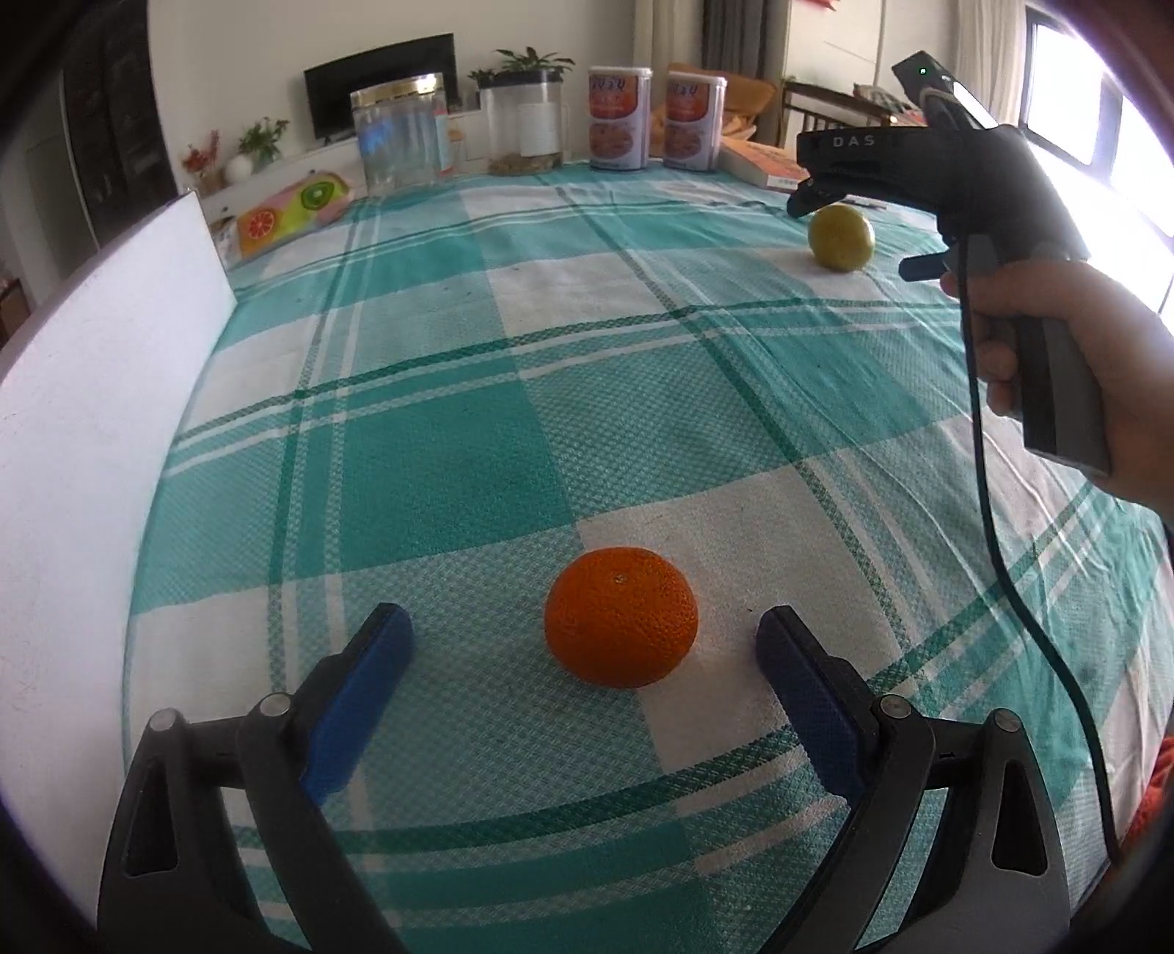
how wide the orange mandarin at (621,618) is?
about 0.034 m
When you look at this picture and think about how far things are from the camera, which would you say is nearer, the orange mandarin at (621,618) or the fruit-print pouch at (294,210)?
the orange mandarin
